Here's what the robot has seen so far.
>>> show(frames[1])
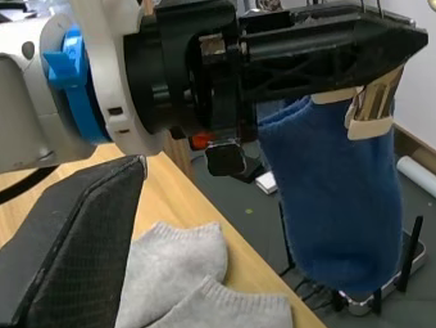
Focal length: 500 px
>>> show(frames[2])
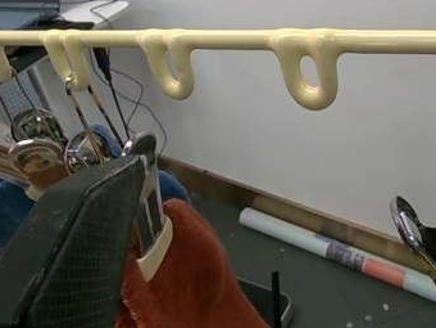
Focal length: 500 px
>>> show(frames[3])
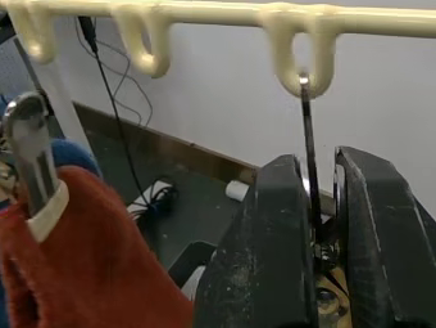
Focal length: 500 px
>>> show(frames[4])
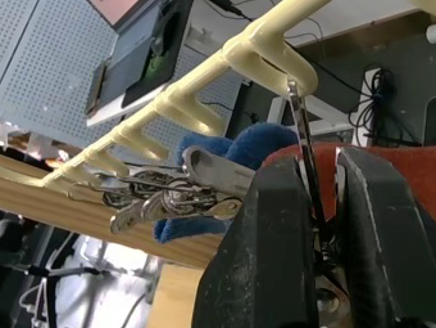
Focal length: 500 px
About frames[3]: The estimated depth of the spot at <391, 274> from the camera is 2.5 inches.
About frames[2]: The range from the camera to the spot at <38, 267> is 2.7 inches.
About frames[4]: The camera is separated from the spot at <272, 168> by 3.5 inches.
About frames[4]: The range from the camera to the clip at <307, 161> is 3.9 inches.
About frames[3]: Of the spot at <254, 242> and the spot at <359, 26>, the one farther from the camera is the spot at <359, 26>.
